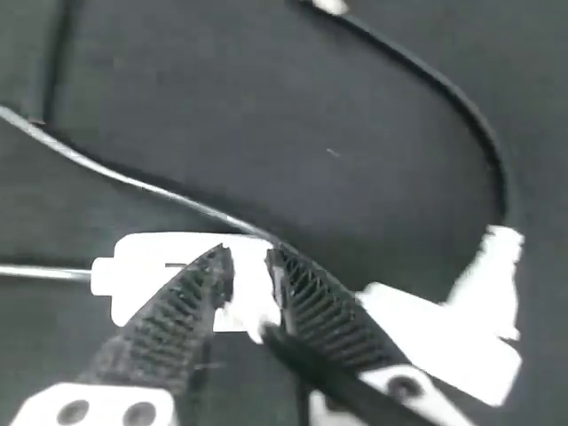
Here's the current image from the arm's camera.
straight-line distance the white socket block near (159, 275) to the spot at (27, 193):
1.9 inches
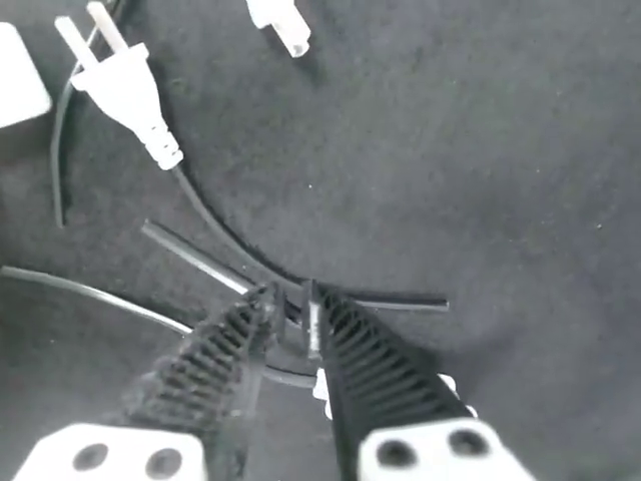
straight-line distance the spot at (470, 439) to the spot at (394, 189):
4.3 inches
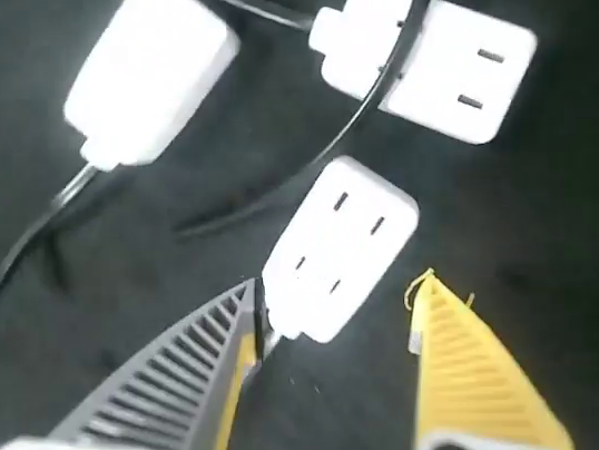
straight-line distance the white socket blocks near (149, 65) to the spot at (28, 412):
5.8 inches
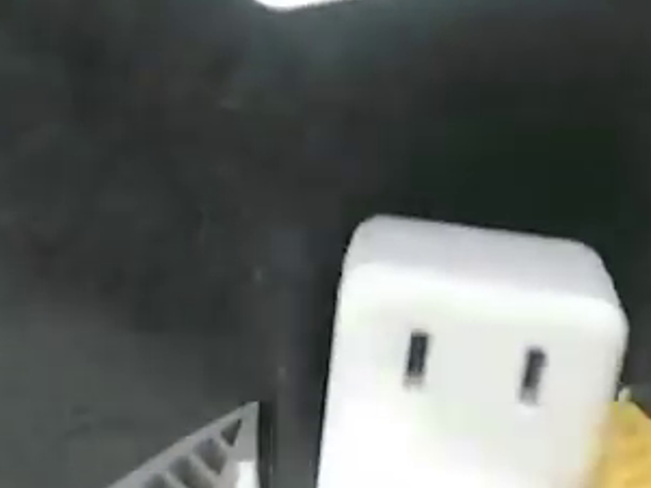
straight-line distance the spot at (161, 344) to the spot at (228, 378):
0.4 inches
